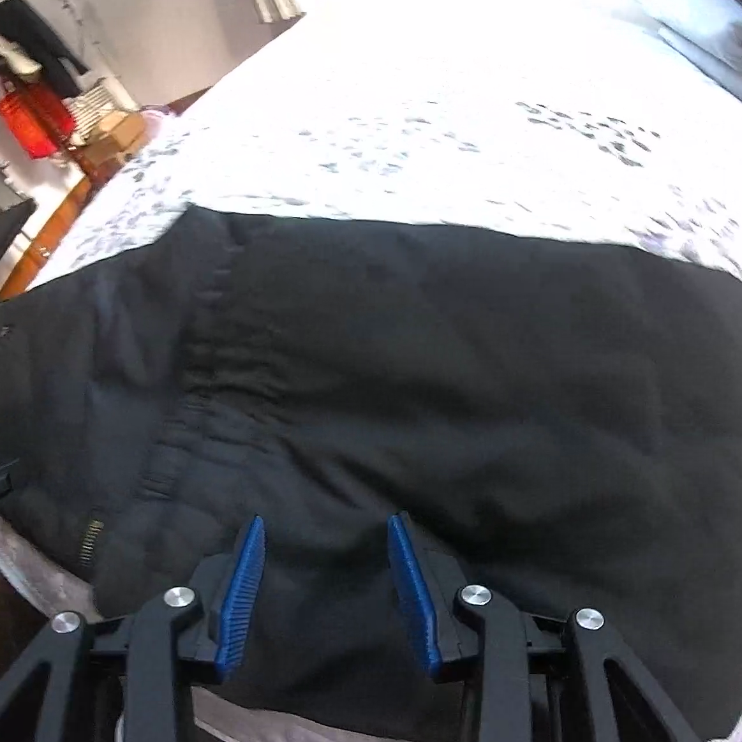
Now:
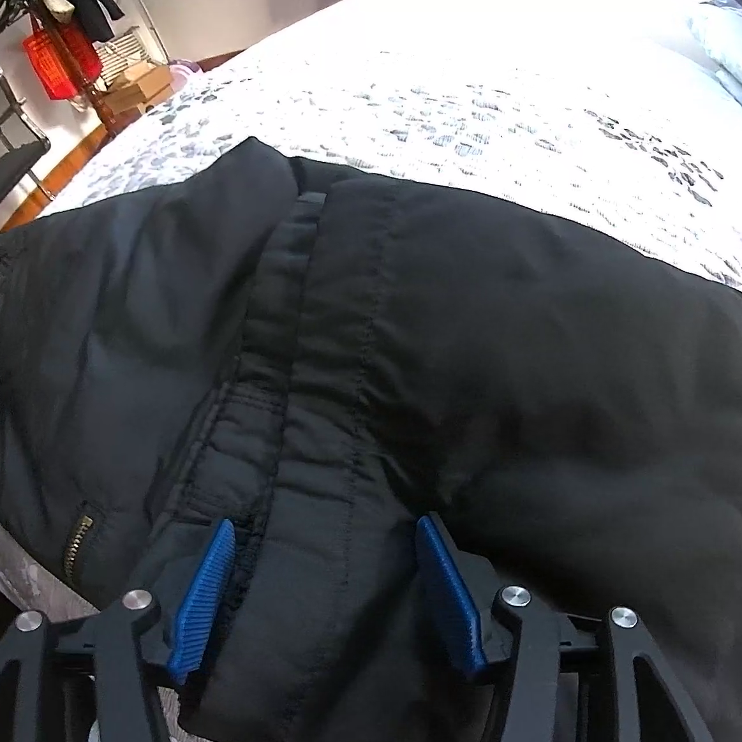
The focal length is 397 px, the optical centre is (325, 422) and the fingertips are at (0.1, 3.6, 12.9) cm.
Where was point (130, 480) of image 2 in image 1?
[123, 486]
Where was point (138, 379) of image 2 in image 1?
[125, 410]
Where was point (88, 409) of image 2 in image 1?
[92, 439]
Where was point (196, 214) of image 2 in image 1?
[155, 275]
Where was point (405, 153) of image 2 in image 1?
[335, 184]
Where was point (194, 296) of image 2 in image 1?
[161, 341]
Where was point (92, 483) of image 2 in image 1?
[99, 493]
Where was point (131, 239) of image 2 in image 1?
[110, 300]
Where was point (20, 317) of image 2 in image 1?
[29, 374]
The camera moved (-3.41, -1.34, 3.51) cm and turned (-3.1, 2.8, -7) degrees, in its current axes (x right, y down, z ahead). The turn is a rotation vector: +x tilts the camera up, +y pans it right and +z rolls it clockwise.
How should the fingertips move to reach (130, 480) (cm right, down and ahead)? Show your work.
Same point in image 1: (123, 486)
Lens distortion: significant, but it mostly cancels in the depth
With the camera's turn undone = (123, 486) rotated by (3.1, -2.8, 7) degrees = (94, 439)
Parallax in y = 439 - 480 = -41 px
Pixels from centre = 439 - 422 = 17 px
Depth = (focal length · move down - pixels from centre · move ahead) / parallax = (397 · (-1.34) - 17 · 3.51) / (-41) = (-531.98 - 59.67) / (-41) = -591.65 / (-41) = 14.4 cm
Right of the camera ≈ -7.8 cm
Down from the camera ≈ 2.3 cm
From the fingertips = (right, down, depth) - fingertips = (-7.8, 2.3, 14.4) - (0.1, 3.6, 12.9) = (-7.9, -1.3, 1.5) cm
If I closed now, would that point be between the fingertips? no
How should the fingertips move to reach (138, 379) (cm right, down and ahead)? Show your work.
Same point in image 1: (125, 410)
Lens distortion: too large to triangulate
Depth by eye ≈ 14.3 cm
Right of the camera ≈ -7.4 cm
Down from the camera ≈ -1.7 cm
From the fingertips = (right, down, depth) - fingertips = (-7.4, -1.7, 14.3) - (0.1, 3.6, 12.9) = (-7.5, -5.3, 1.4) cm
If I closed now, would that point be between the fingertips? no
